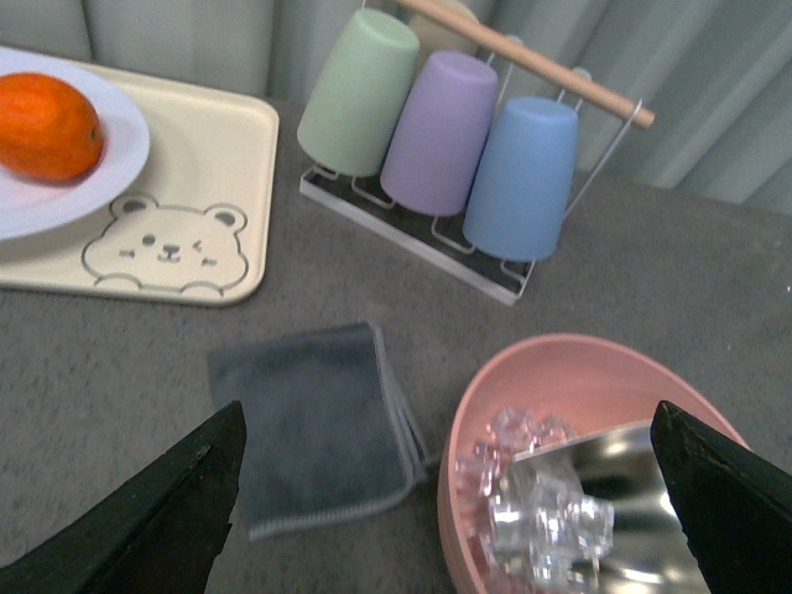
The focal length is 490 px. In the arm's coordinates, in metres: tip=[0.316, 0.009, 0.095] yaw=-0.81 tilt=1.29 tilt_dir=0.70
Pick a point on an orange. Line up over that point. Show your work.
Orange: at (51, 129)
Spot straight below the gripper: below the picture
Gap right in the picture ≈ -0.224 m
Gap up in the picture ≈ 0.265 m
Picture right, in the arm's axes = (cos(yaw), sin(yaw)) = (cos(-0.81), sin(-0.81)) = (0.689, -0.724)
Picture up, in the arm's axes = (-sin(yaw), cos(yaw)) = (0.724, 0.689)
Move = gap right · picture right + gap up · picture up = -0.224 · (0.689, -0.724) + 0.265 · (0.724, 0.689) = (0.038, 0.345) m
Goal = tip + move = (0.316, 0.009) + (0.038, 0.345) = (0.354, 0.354) m
Distance to move = √(0.038² + 0.345²) = 0.347 m
Lined up before moving (within 0.02 m)? 0.347 ≥ 0.02, so no
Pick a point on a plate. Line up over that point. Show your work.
Plate: at (34, 207)
Spot straight below the gripper: below the picture
Gap right in the picture ≈ -0.233 m
Gap up in the picture ≈ 0.233 m
Picture right, in the arm's axes = (cos(yaw), sin(yaw)) = (cos(-0.81), sin(-0.81)) = (0.689, -0.724)
Picture up, in the arm's axes = (-sin(yaw), cos(yaw)) = (0.724, 0.689)
Move = gap right · picture right + gap up · picture up = -0.233 · (0.689, -0.724) + 0.233 · (0.724, 0.689) = (0.008, 0.329) m
Goal = tip + move = (0.316, 0.009) + (0.008, 0.329) = (0.324, 0.338) m
Distance to move = √(0.008² + 0.329²) = 0.329 m
Lined up before moving (within 0.02 m)? 0.329 ≥ 0.02, so no
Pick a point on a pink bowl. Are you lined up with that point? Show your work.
Pink bowl: at (589, 380)
Spot straight below the gripper: below the picture
Gap right in the picture ≈ 0.160 m
Gap up in the picture ≈ 0.136 m
Picture right, in the arm's axes = (cos(yaw), sin(yaw)) = (cos(-0.81), sin(-0.81)) = (0.689, -0.724)
Picture up, in the arm's axes = (-sin(yaw), cos(yaw)) = (0.724, 0.689)
Move = gap right · picture right + gap up · picture up = 0.160 · (0.689, -0.724) + 0.136 · (0.724, 0.689) = (0.209, -0.022) m
Goal = tip + move = (0.316, 0.009) + (0.209, -0.022) = (0.525, -0.013) m
Distance to move = √(0.209² + (-0.022)²) = 0.210 m
Lined up (within 0.02 m)? 0.210 ≥ 0.02, so no
